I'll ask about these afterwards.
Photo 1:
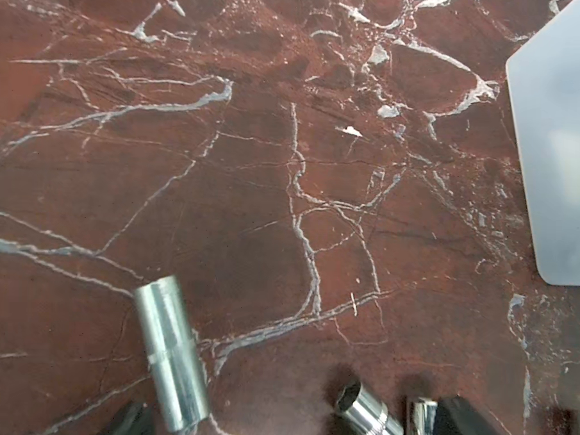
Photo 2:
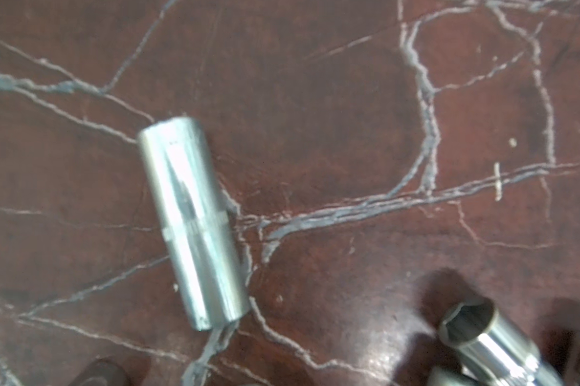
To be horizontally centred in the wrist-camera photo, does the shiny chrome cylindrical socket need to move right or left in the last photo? right
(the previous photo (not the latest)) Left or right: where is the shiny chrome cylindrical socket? left
